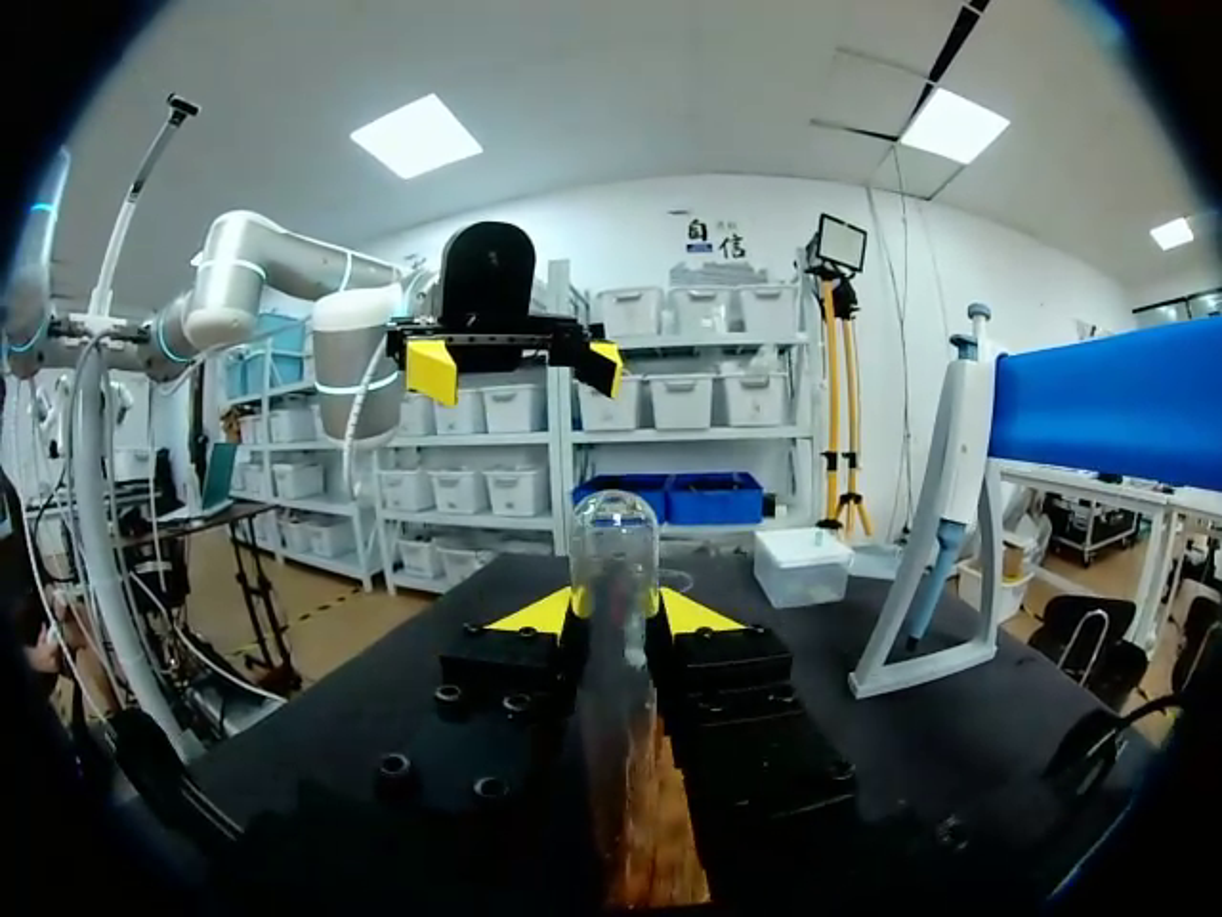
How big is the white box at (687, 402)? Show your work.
Physical size ≈ 24.3 cm
Edge pixels: (653, 402), (711, 402)
Apparent size = 711 - 653 = 58 px
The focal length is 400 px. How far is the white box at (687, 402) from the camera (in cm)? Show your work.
Depth = focal length · physical size / apparent size = 400 · 24.3 / 58 = 167.6 cm
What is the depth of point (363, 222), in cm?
231.9
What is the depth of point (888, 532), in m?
2.09
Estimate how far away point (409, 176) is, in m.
1.86
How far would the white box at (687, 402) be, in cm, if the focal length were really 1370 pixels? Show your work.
Depth = focal length · physical size / apparent size = 1370 · 24.3 / 58 = 574.0 cm
